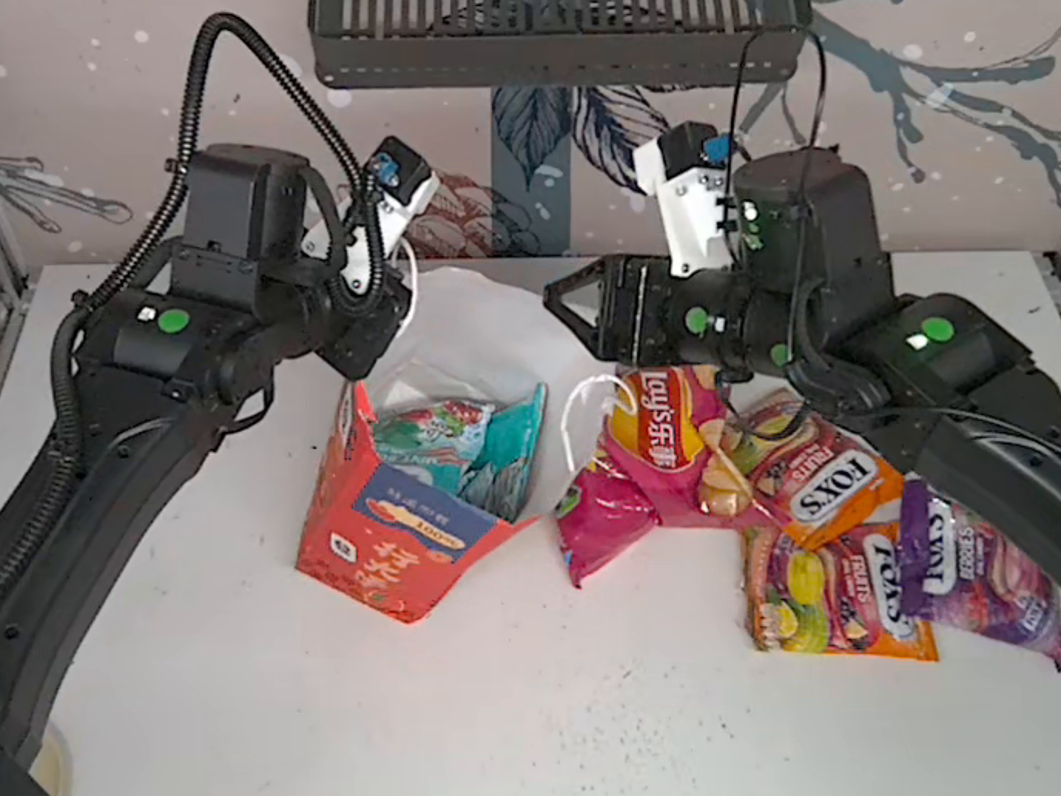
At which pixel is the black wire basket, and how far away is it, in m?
(384, 13), 0.951 m
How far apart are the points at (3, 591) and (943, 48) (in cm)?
97.1
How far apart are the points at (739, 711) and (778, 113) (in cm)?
59.2
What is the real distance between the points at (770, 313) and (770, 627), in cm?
41.3
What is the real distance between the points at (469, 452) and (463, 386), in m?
0.088
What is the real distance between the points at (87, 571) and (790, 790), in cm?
58.9
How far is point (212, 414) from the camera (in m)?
0.560
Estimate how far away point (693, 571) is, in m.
0.987
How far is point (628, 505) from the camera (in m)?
0.957
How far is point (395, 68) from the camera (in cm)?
93.2
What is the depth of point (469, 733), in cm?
91.4
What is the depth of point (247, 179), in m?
0.584
